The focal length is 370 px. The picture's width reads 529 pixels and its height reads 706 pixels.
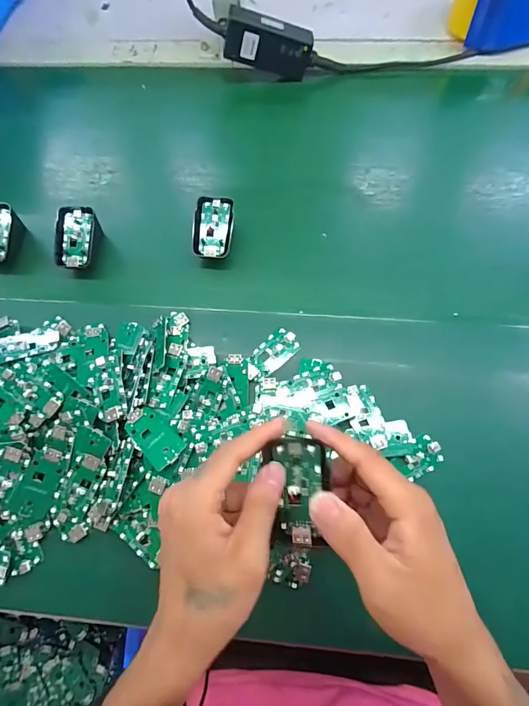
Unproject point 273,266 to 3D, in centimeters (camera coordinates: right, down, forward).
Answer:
(1.6, -16.0, 68.4)

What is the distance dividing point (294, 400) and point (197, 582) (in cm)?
17.6

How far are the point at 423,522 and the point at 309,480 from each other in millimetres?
70

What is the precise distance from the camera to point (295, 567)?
321mm

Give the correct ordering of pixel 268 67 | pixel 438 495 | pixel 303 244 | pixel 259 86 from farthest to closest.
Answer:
pixel 303 244
pixel 259 86
pixel 268 67
pixel 438 495

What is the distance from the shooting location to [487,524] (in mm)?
395

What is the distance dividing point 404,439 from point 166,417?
22.5cm

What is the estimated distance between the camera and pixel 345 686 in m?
0.35

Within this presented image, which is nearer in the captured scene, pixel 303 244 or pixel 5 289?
pixel 5 289

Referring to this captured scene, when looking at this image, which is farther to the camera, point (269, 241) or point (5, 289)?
point (269, 241)

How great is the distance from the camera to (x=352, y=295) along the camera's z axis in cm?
67.8

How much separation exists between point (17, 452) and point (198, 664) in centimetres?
23.6

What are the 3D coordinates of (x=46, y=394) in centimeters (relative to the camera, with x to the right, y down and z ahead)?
(-20.8, 3.9, 35.3)

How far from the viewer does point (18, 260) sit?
0.45 metres

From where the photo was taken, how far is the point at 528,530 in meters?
0.36

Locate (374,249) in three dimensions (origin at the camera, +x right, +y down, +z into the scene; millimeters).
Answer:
(194, -183, 654)

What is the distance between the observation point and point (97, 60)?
0.58 metres

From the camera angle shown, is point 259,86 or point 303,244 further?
point 303,244

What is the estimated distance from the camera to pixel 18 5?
2.092ft

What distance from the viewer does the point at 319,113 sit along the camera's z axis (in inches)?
22.97

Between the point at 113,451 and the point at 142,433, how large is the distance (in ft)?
0.11

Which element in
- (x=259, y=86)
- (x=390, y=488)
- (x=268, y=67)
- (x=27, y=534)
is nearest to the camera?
(x=390, y=488)

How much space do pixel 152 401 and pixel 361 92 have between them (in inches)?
21.99
